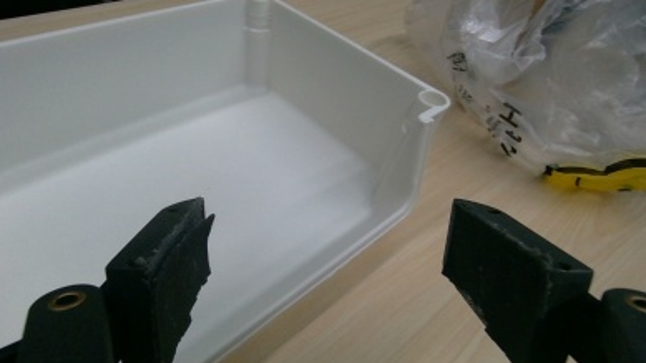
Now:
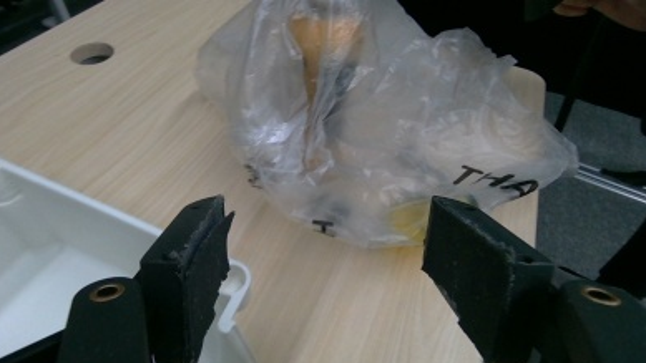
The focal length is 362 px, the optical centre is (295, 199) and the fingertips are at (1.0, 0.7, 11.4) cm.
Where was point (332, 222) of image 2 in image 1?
[516, 132]
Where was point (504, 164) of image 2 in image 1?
out of view
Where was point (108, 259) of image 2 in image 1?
[307, 111]
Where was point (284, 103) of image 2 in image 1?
[507, 10]
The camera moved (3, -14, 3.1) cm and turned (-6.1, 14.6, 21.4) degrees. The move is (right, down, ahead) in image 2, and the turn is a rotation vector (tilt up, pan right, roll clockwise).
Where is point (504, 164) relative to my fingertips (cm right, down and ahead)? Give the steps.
In image 1: out of view, so can't triangulate
Estimated depth ≈ 30.1 cm
Right of the camera = (x − centre x) × depth / focal length = (504 − 295) × 30.1 / 362 = 17.4 cm
Down from the camera = (y − centre y) × depth / focal length = (164 − 199) × 30.1 / 362 = -2.9 cm
From the fingertips = (right, down, depth) − fingertips = (17.4, -2.9, 30.1) − (1.0, 0.7, 11.4) = (16.4, -3.6, 18.7) cm
Is that point where the fingertips would close? no
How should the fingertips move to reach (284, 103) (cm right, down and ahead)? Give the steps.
In image 1: (507, 10)
Lens distortion: small
Corrected for the turn = (507, 10) rotated by (6.1, -14.6, -21.4) degrees = (324, -71)
Disparity in y = -71 − 103 = -174 px
Pixels from centre = -71 − 199 = -270 px
Depth = (focal length × move down − pixels from centre × move ahead) / disparity = (362 × (-14) − (-270) × 3.1) / (-174) = (-5068 − (-837)) / (-174) = -4231 / (-174) = 24.3 cm
Right of the camera = (x − centre x) × depth / focal length = (284 − 295) × 24.3 / 362 = -0.7 cm
Down from the camera = (y − centre y) × depth / focal length = (103 − 199) × 24.3 / 362 = -6.4 cm
From the fingertips = (right, down, depth) − fingertips = (-0.7, -6.4, 24.3) − (1.0, 0.7, 11.4) = (-1.7, -7.1, 12.9) cm
Is that point where the fingertips would close? no
